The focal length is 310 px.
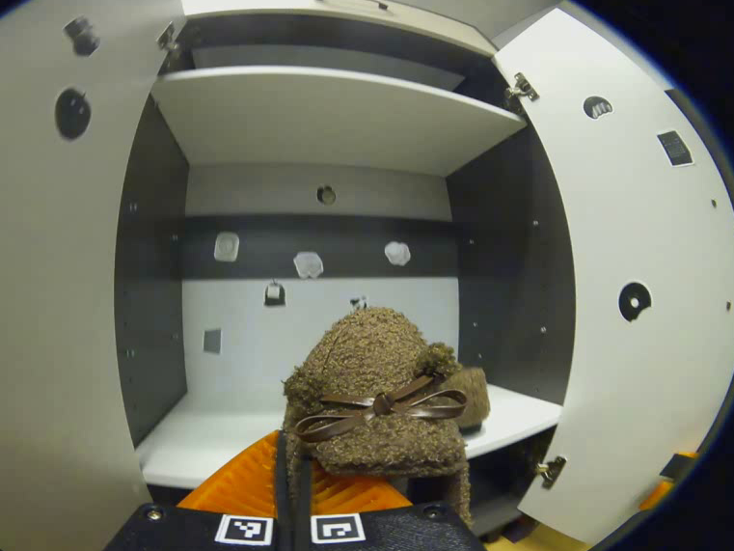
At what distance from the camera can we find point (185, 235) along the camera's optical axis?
1.343 feet

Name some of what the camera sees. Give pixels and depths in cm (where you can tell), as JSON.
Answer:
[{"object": "cabinet", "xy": [312, 118], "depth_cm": 36.5}, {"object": "held shoe", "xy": [375, 399]}]

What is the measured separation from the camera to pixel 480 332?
503 mm

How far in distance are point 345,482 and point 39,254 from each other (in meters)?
0.178

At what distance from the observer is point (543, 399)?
1.131 feet

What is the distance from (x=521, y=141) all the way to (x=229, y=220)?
0.475m

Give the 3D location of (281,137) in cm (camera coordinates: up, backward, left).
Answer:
(23.5, -40.3, 11.4)

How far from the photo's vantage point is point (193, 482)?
0.162m

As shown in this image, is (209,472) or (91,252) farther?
(209,472)

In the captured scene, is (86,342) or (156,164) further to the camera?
(156,164)

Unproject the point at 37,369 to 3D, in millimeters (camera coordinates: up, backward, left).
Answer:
(-47, -71, 144)

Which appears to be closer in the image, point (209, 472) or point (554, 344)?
point (209, 472)

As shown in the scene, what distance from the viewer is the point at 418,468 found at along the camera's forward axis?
3.90 inches

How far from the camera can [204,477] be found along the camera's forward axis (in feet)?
0.562

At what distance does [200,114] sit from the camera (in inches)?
11.96

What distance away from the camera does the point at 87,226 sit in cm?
12.5

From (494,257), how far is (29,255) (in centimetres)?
53.8

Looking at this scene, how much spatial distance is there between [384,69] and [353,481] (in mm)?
610
